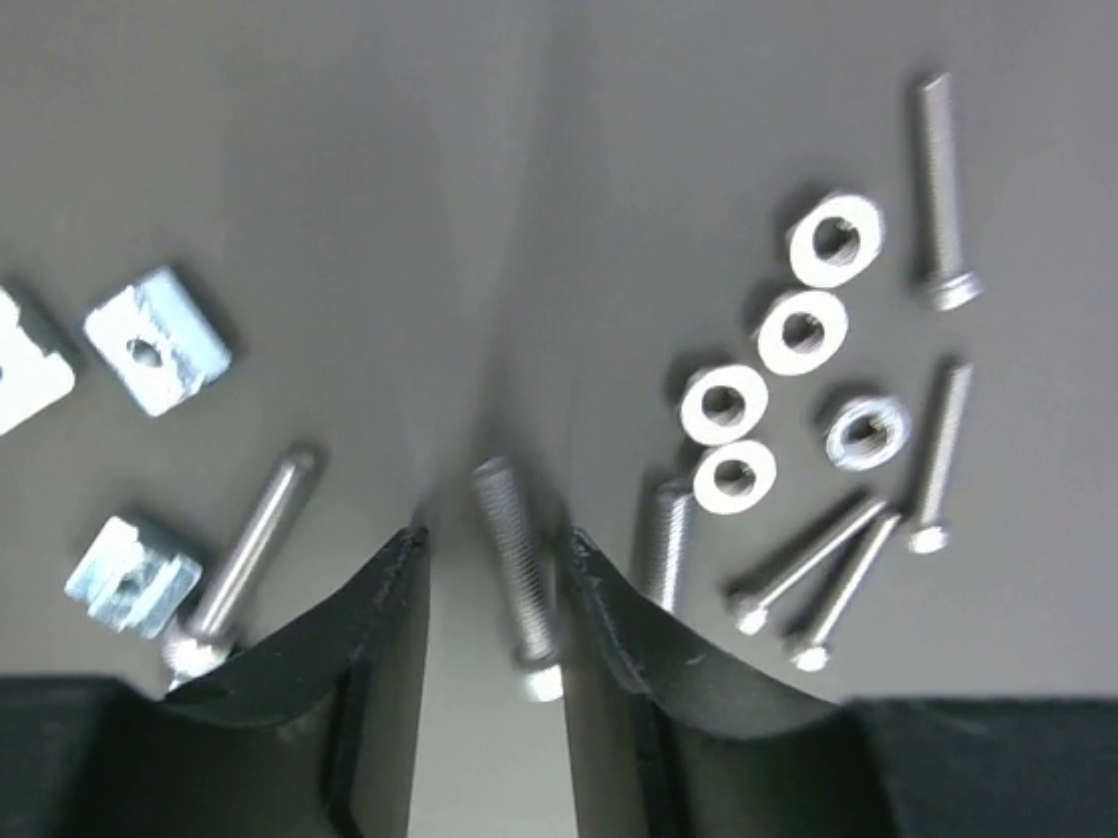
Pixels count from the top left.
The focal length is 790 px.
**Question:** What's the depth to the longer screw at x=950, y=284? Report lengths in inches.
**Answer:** about 5.0 in

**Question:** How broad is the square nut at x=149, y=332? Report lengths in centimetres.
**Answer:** about 1.7 cm

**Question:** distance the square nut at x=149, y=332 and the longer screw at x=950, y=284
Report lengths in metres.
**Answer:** about 0.131 m

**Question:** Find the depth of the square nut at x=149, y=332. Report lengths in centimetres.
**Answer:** about 12.8 cm

